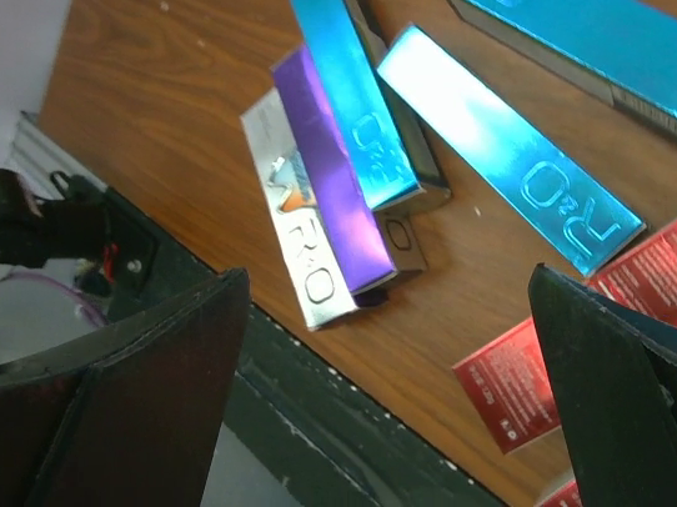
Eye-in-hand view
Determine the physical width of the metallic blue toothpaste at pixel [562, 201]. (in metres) That'd be about 0.038 m.
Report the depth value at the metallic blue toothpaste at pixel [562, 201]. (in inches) Close to 10.2 in.
